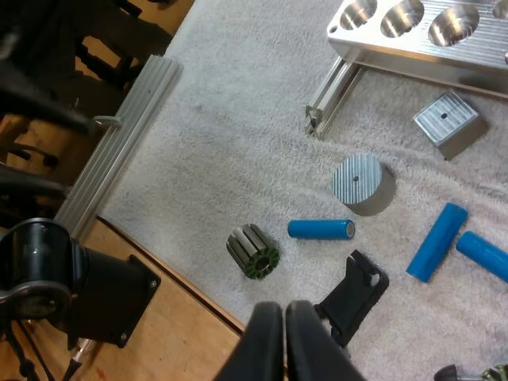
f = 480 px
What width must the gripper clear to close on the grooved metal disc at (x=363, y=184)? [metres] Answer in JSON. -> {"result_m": 0.055}
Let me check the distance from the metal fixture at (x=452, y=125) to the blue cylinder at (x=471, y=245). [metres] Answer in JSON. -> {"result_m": 0.099}
